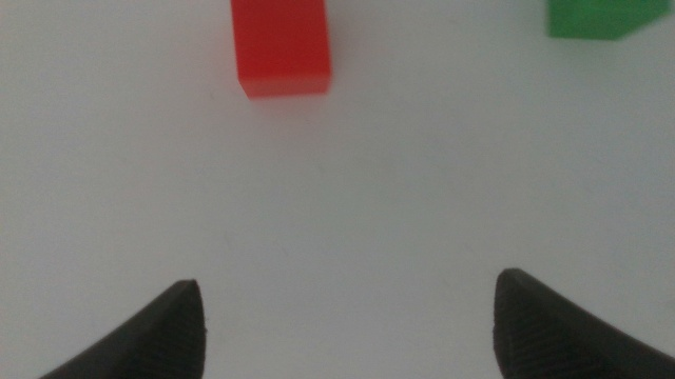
Q1. Does the green cube located at (582, 19) appear somewhere other than right of the photo's centre?
A1. no

Q2. From the camera's view, would pushing the red cube located at (282, 48) on its right side make it slide toward the green cube located at (582, 19)?
A2. no

